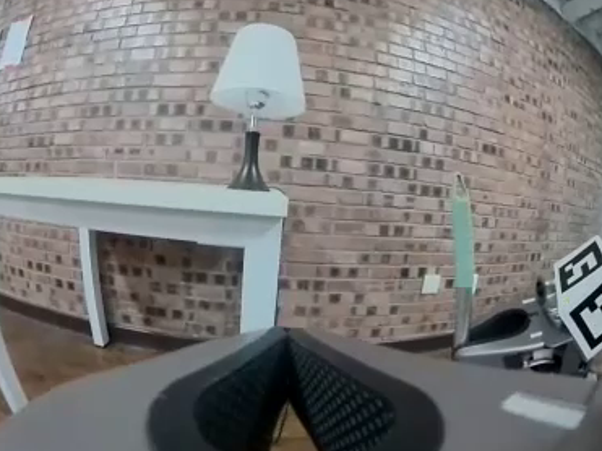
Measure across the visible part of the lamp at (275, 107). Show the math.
Real span ≈ 18.1 cm
Endpoints: (224, 107), (304, 107)
Apparent span = 304 - 224 = 80 px
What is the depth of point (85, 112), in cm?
84.9
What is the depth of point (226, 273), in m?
0.952
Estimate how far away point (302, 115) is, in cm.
91.7
